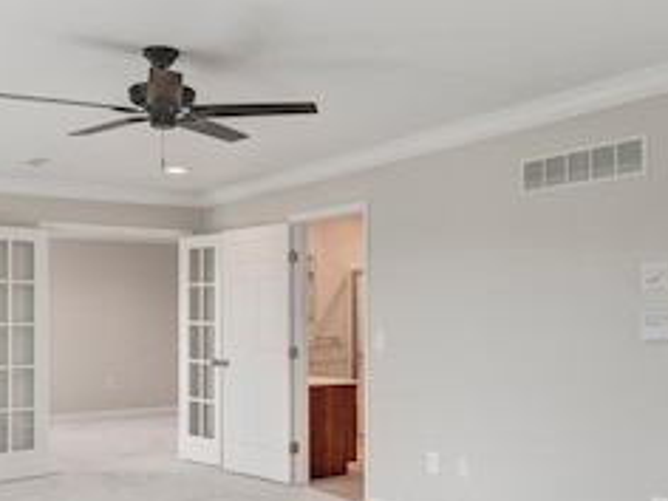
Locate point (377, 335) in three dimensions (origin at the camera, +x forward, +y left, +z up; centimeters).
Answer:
(584, -31, -59)

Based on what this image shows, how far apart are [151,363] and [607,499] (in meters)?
8.20

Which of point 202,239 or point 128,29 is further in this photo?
point 202,239

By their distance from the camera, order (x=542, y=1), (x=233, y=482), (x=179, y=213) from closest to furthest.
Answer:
1. (x=542, y=1)
2. (x=233, y=482)
3. (x=179, y=213)

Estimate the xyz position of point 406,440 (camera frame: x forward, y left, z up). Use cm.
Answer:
(555, -48, -125)

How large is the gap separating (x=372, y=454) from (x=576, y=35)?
3.27 m

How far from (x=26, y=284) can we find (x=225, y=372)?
70.4 inches

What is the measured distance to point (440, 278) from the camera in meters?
5.33

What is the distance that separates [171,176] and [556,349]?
3907 mm

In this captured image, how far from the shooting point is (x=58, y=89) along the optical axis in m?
4.43

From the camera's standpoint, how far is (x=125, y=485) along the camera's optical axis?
264 inches

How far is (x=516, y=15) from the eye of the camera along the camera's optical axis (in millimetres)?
3359

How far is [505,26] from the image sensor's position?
11.4ft

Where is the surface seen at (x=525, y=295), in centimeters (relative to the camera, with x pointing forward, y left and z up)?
(471, -106, -26)

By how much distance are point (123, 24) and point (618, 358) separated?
2717 mm

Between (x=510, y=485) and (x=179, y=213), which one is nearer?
(x=510, y=485)

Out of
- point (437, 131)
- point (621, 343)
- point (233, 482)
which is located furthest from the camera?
point (233, 482)

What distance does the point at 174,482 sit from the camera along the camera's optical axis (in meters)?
6.78

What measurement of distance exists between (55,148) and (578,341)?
12.2 ft

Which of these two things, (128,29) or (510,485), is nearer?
(128,29)

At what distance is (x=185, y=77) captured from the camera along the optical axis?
4216 millimetres

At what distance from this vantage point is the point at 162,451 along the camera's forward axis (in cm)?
832

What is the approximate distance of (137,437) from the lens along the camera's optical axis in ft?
30.4
